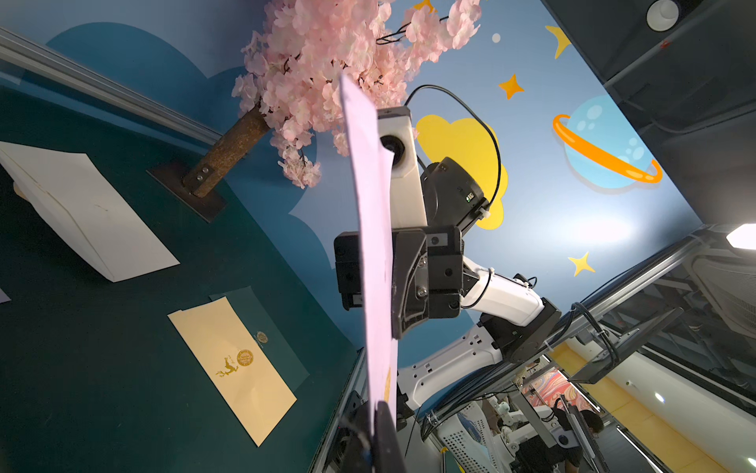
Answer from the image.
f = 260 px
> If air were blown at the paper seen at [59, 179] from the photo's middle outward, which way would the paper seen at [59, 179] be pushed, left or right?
left
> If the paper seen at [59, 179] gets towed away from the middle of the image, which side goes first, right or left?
left
